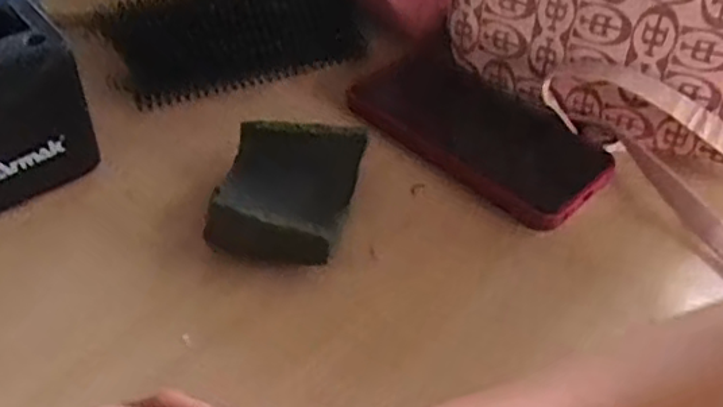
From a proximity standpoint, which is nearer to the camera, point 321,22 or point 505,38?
point 505,38

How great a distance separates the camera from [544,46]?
47.4 cm

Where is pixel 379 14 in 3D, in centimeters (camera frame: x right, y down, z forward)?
(1.4, -14.2, 56.5)

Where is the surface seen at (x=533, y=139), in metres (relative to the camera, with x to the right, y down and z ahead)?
(0.111, -0.041, 0.488)

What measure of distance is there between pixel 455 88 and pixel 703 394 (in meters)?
0.273

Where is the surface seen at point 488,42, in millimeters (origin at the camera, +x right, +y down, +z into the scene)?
(83, -105, 493)

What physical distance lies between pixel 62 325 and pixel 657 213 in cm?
33.2

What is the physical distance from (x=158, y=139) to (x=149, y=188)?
0.039 meters

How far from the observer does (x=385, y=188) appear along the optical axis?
0.448 m

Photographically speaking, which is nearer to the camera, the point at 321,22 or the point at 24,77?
the point at 24,77

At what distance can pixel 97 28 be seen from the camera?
20.33 inches

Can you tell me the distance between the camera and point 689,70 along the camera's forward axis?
438 millimetres

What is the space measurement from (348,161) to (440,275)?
83 millimetres

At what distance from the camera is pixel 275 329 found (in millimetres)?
384

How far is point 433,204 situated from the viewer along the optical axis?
44.3 centimetres

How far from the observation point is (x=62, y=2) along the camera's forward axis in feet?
1.860

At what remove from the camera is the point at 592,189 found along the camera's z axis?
45.6 cm

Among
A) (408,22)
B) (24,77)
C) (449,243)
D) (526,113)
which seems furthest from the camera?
(408,22)

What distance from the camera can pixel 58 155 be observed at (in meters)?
0.420

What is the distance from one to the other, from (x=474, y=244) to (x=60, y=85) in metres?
0.241

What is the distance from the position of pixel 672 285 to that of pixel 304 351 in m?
0.204

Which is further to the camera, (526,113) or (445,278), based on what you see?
(526,113)

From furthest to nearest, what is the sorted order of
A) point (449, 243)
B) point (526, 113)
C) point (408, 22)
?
point (408, 22), point (526, 113), point (449, 243)
